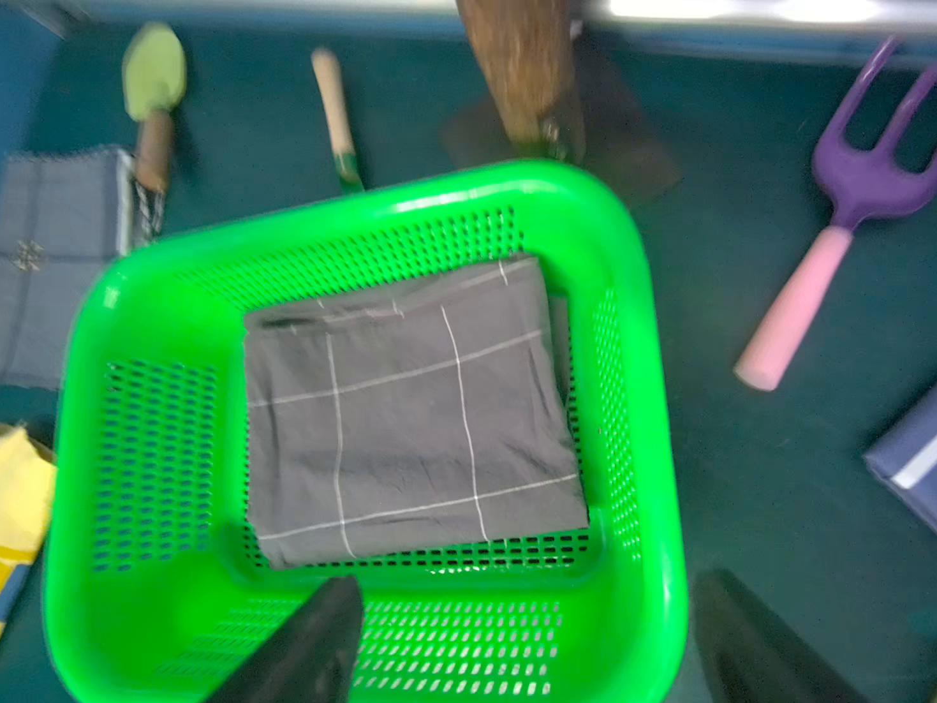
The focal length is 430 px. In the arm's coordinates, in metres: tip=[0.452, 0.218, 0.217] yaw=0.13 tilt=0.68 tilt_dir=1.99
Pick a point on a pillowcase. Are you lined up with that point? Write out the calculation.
Pillowcase: pixel (412, 409)
Going straight down, the gripper lands at: (583, 513)
Error right in the picture ≈ -0.118 m
Error up in the picture ≈ 0.061 m
Picture right, in the arm's axes = (cos(yaw), sin(yaw)) = (cos(0.13), sin(0.13)) = (0.992, 0.130)
Picture up, in the arm's axes = (-sin(yaw), cos(yaw)) = (-0.130, 0.992)
Move = error right × picture right + error up × picture up = -0.118 × (0.992, 0.130) + 0.061 × (-0.130, 0.992) = (-0.125, 0.045) m
Goal = tip + move = (0.452, 0.218) + (-0.125, 0.045) = (0.327, 0.263) m
Distance to move = √((-0.125)² + 0.045²) = 0.133 m
Lined up (within 0.02 m)? 0.133 ≥ 0.02, so no
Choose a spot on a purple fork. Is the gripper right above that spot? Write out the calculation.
Purple fork: pixel (868, 180)
Going straight down, the gripper lands at: (583, 513)
Error right in the picture ≈ 0.176 m
Error up in the picture ≈ 0.188 m
Picture right, in the arm's axes = (cos(yaw), sin(yaw)) = (cos(0.13), sin(0.13)) = (0.992, 0.130)
Picture up, in the arm's axes = (-sin(yaw), cos(yaw)) = (-0.130, 0.992)
Move = error right × picture right + error up × picture up = 0.176 × (0.992, 0.130) + 0.188 × (-0.130, 0.992) = (0.150, 0.209) m
Goal = tip + move = (0.452, 0.218) + (0.150, 0.209) = (0.602, 0.427) m
Distance to move = √(0.150² + 0.209²) = 0.257 m
Lined up (within 0.02 m)? 0.257 ≥ 0.02, so no
